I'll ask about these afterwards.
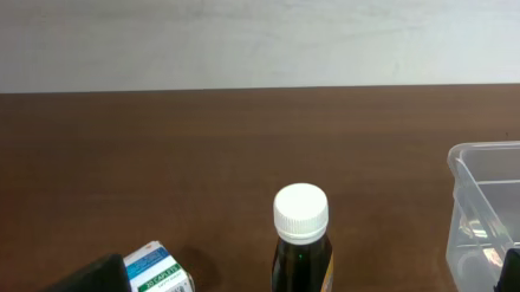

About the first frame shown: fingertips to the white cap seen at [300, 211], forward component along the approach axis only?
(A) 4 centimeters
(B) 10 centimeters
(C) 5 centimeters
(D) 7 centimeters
B
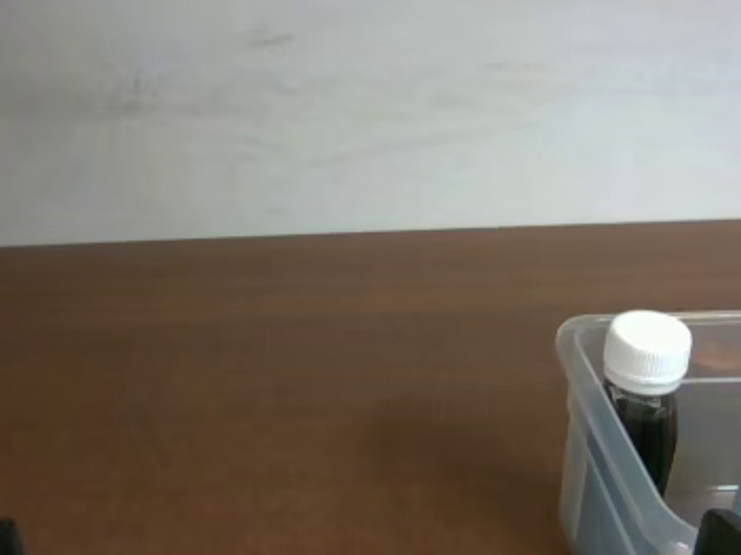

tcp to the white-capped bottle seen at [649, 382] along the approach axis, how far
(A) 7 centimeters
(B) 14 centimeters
B
